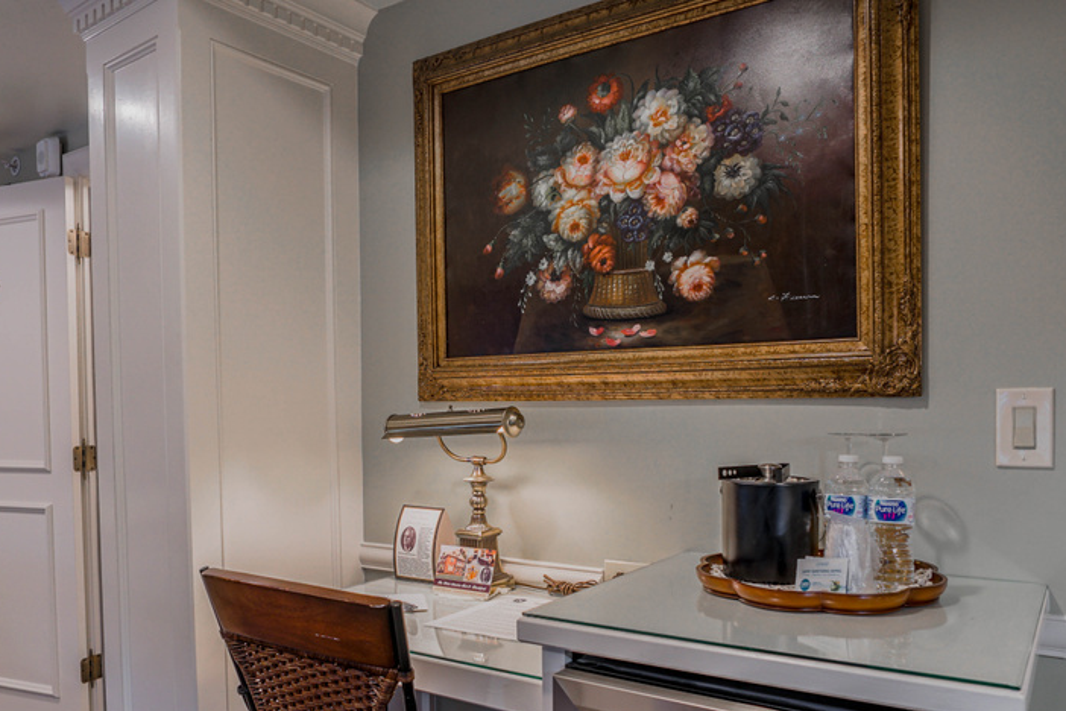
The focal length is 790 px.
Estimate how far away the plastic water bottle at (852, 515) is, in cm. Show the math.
Edge pixels: (844, 453), (851, 593)
True size ≈ 22.5 cm
Size in the image = √((851 − 844)² + (593 − 453)²) = 140 px
Distance from the camera = focal length × true size ÷ size in the image = 790 × 22.5 ÷ 140 = 127.0 cm
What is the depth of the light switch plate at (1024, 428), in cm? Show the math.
Edge pixels: (1024, 387), (1024, 468)
True size ≈ 14.7 cm
Size in the image = 468 − 387 = 81 px
Distance from the camera = focal length × true size ÷ size in the image = 790 × 14.7 ÷ 81 = 143.4 cm
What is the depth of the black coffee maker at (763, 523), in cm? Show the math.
Edge pixels: (769, 463), (769, 584)
True size ≈ 20.7 cm
Size in the image = 584 − 463 = 121 px
Distance from the camera = focal length × true size ÷ size in the image = 790 × 20.7 ÷ 121 = 135.1 cm
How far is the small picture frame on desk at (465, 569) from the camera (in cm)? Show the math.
Edge pixels: (435, 567), (493, 575)
True size ≈ 14.7 cm
Size in the image = √((493 − 435)² + (575 − 567)²) = 59 px
Distance from the camera = focal length × true size ÷ size in the image = 790 × 14.7 ÷ 59 = 196.8 cm
